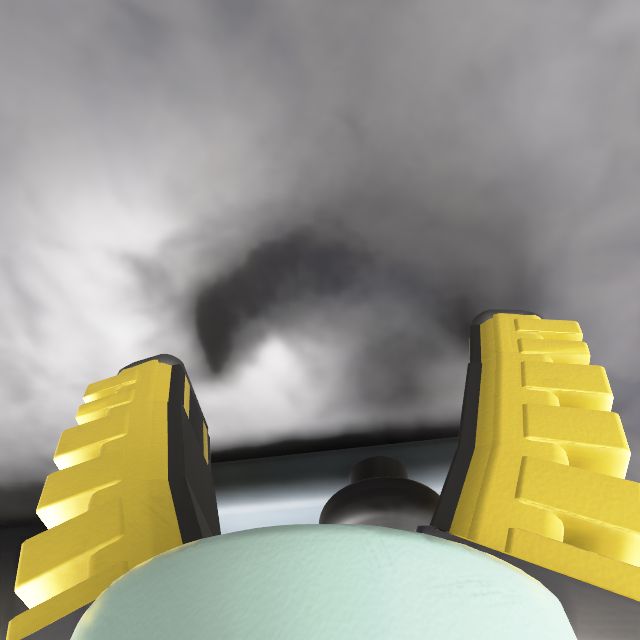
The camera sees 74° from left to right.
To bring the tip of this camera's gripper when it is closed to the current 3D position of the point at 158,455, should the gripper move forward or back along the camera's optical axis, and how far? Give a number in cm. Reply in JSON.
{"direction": "back", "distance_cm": 3.3}

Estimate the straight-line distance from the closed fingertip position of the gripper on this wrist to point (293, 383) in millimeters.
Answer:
30

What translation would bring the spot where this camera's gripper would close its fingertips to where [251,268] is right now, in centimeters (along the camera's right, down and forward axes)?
(-2.3, -3.6, 0.8)

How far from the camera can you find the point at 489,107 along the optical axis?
10.3cm

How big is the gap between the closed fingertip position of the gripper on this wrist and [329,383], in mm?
28

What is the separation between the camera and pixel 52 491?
0.253ft

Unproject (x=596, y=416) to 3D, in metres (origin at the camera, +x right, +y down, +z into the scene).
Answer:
(0.047, 0.016, 0.071)

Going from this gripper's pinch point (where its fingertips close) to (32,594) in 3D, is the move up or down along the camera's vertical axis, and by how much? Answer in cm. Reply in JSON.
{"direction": "down", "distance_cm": 2.0}

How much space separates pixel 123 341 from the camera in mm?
138

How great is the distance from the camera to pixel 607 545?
5.6cm

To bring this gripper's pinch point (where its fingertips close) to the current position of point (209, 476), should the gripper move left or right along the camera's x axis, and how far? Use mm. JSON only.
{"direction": "left", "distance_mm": 31}

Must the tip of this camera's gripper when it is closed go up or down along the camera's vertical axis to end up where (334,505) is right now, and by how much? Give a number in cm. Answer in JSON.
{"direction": "down", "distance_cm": 2.6}

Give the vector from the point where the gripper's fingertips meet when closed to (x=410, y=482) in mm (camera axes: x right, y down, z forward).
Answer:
(20, 20, -11)

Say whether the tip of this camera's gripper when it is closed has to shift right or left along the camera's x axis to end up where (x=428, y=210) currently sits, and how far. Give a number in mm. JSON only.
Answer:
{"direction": "right", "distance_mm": 27}

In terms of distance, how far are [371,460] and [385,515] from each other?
24mm

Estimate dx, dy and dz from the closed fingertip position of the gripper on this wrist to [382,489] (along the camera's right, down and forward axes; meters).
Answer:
(0.013, 0.021, -0.013)

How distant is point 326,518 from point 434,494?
28 mm

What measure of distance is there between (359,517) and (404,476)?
2.6cm

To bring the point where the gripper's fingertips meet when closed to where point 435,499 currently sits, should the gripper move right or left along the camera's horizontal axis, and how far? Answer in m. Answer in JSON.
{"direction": "right", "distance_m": 0.026}

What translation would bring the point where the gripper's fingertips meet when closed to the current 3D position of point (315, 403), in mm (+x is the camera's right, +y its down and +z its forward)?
(-4, 9, 32)
